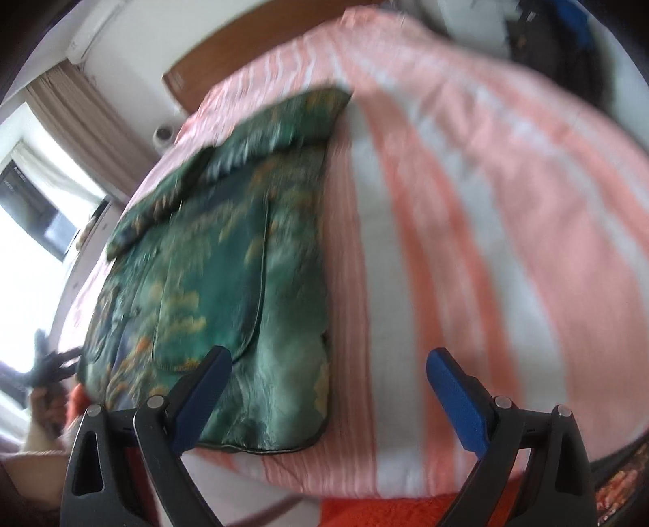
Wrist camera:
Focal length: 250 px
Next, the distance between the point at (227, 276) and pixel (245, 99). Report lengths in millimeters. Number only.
1046
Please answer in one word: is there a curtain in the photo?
Yes
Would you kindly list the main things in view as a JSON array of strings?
["green patterned fabric item", "striped bedding", "bed", "wooden headboard", "curtain", "window", "gripper fingers"]
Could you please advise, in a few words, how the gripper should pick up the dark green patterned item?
Pinch a fabric edge and lift gently.
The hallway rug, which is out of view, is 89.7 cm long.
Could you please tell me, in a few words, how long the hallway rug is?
89.7 cm long
